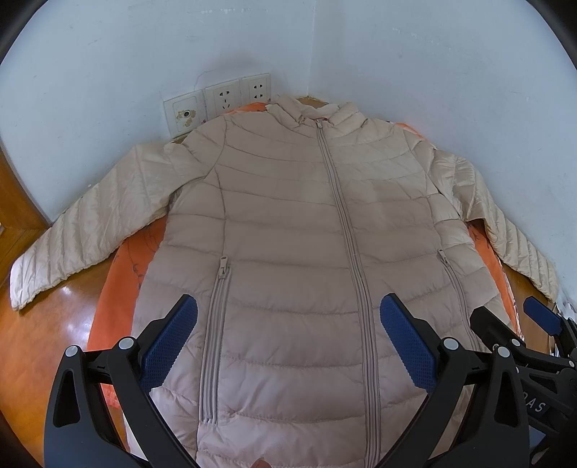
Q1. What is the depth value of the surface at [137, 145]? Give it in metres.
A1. About 0.268 m

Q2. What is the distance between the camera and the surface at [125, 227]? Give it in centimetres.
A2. About 21.6 cm

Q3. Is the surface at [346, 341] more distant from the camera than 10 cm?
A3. Yes

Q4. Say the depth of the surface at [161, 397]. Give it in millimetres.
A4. About 128 mm

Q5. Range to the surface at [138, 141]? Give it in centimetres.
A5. About 33.6 cm

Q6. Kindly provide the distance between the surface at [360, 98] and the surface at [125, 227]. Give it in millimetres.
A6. About 550 mm

